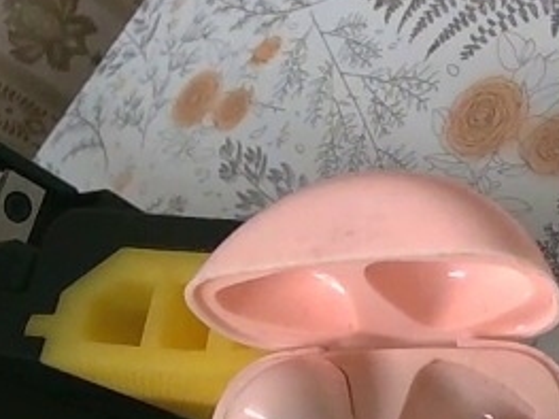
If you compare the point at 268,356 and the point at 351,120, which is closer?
the point at 268,356

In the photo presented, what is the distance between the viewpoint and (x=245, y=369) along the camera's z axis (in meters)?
0.11

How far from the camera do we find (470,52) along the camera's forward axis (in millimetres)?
368

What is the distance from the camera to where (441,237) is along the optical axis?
3.49 inches

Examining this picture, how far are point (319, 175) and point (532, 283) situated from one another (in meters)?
0.31

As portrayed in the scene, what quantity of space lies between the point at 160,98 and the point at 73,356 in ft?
1.39

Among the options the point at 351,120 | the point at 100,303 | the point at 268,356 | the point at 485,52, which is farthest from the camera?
the point at 351,120

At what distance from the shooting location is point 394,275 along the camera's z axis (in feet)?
0.32

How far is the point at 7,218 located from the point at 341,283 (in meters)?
0.09

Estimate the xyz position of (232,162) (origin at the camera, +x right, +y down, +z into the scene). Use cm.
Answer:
(-2.4, -2.5, 45.5)

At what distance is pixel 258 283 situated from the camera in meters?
0.10

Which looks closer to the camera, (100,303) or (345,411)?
(345,411)

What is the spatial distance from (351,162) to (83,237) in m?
0.26

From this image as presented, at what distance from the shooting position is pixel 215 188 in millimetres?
455

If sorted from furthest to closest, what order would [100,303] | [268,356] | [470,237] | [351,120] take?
[351,120] → [100,303] → [268,356] → [470,237]

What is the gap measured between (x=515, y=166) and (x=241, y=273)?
24.2 centimetres

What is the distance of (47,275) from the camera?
138 millimetres

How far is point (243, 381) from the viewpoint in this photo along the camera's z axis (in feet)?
0.35

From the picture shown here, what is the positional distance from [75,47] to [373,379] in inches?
24.92

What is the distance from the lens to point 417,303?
0.326ft

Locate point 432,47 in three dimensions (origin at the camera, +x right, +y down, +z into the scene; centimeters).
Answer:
(7.2, -7.7, 38.8)

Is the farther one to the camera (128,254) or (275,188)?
(275,188)

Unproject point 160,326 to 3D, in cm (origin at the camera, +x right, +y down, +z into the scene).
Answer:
(-1.7, 1.7, 12.6)
